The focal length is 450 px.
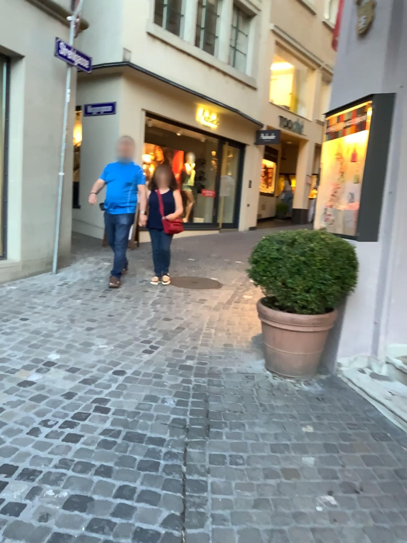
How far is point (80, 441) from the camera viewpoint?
2.19 m

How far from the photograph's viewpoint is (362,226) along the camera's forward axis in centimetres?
321

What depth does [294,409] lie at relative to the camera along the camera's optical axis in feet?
8.83

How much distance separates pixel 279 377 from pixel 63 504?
1733 mm

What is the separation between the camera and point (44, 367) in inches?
119

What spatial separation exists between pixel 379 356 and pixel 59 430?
84.3 inches

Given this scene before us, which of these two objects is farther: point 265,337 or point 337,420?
point 265,337

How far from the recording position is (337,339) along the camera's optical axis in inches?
127

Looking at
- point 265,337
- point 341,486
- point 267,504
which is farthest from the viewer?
point 265,337

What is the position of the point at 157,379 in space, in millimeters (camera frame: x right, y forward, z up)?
(-299, 2967, -744)

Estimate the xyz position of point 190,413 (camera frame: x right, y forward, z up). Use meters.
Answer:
(-0.07, 2.56, -0.83)

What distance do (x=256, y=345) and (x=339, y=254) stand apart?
115 cm

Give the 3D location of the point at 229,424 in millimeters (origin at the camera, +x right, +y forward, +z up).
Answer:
(143, 2471, -862)

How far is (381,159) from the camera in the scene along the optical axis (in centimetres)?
304

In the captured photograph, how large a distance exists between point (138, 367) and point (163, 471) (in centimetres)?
117

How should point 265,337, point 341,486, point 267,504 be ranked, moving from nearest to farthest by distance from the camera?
point 267,504 < point 341,486 < point 265,337

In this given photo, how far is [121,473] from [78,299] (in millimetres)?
2961

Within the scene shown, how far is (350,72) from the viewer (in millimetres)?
3266

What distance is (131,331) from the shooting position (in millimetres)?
3895

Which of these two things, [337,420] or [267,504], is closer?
[267,504]

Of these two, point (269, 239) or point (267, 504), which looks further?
point (269, 239)

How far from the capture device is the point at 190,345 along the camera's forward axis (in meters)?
3.63

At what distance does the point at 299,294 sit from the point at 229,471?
1.19 m
